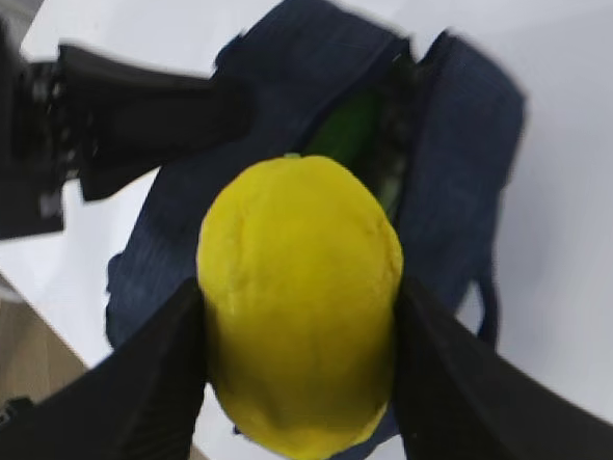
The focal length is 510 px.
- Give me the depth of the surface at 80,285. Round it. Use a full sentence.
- Measured from the camera, the surface at 80,285 is 21 in away.
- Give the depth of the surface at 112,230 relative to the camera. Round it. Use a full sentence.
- The surface at 112,230 lies at roughly 21 in from the camera.
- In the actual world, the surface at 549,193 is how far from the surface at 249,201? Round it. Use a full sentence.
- The surface at 549,193 and the surface at 249,201 sit about 12 in from each other.
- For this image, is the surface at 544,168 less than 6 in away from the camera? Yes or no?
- No.
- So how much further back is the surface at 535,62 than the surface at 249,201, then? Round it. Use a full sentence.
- Compared with the surface at 249,201, the surface at 535,62 is farther from the lens by 10 in.
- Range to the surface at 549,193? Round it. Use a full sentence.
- Measured from the camera, the surface at 549,193 is 14 in away.
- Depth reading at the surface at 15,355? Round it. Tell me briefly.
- The depth of the surface at 15,355 is 70 in.
